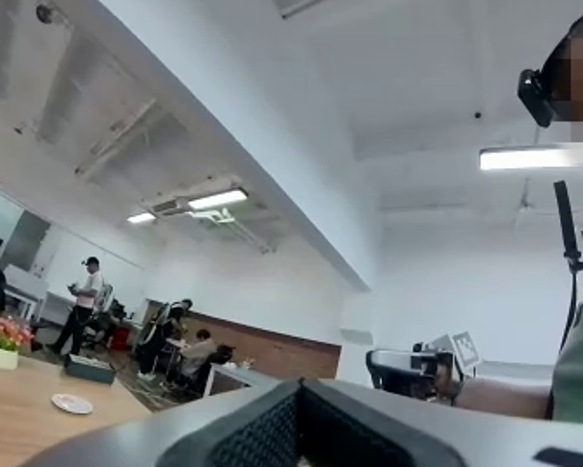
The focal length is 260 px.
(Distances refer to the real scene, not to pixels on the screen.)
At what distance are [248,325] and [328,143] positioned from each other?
3.156 m

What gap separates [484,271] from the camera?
2.648 meters

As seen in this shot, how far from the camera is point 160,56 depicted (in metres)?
0.990

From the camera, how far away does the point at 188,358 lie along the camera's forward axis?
3.234 meters

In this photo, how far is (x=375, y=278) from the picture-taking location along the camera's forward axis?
322.8 cm

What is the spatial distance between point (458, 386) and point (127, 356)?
617.2 centimetres

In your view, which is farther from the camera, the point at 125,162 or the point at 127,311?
the point at 127,311

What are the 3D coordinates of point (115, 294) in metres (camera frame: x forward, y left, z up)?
(5.590, 4.292, -1.436)

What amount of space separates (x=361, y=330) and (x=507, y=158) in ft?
7.570

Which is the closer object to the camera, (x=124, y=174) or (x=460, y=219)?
(x=460, y=219)

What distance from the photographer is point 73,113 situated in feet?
11.540

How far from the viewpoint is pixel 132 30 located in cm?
86.9

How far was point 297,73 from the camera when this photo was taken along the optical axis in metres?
1.929

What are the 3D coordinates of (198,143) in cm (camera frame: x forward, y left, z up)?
(348.6, 129.4, 127.4)

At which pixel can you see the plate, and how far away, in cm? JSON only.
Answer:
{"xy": [70, 403], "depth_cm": 66.7}

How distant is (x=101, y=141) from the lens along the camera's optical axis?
12.986 feet

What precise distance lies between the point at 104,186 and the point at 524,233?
788.0cm
